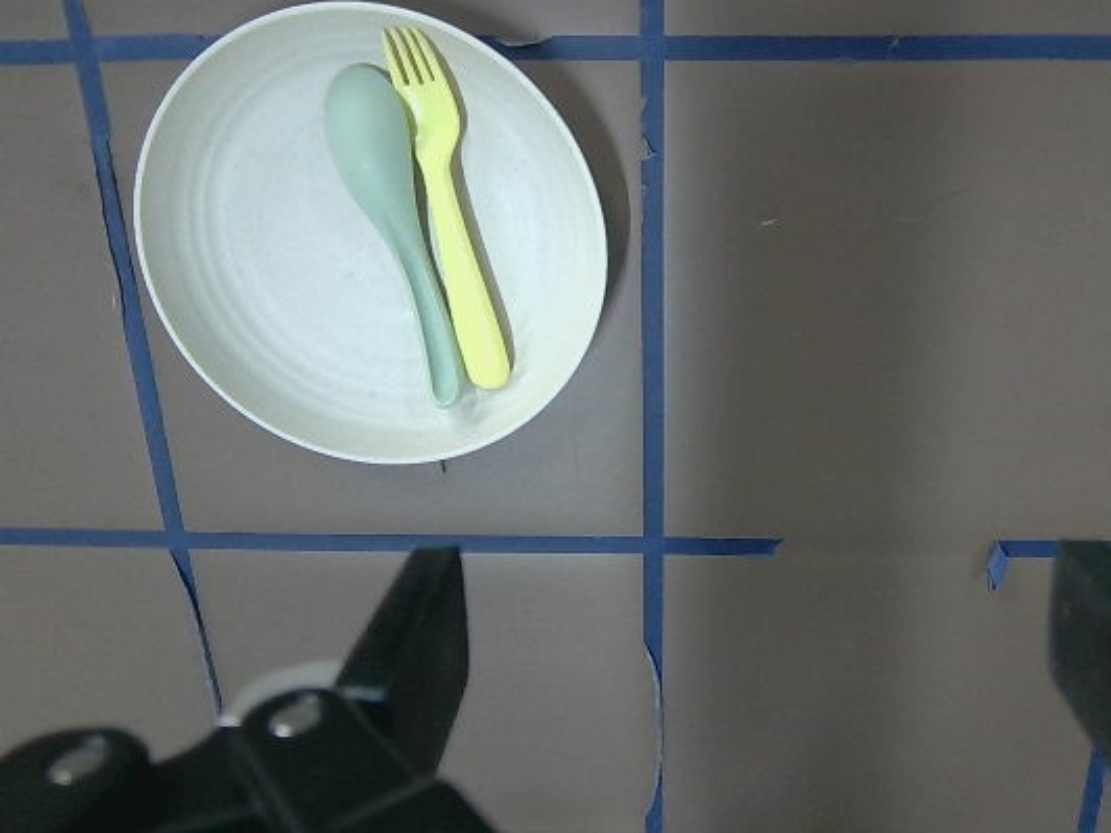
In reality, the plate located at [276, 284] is 20cm wide.
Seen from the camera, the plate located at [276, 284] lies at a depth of 44cm.
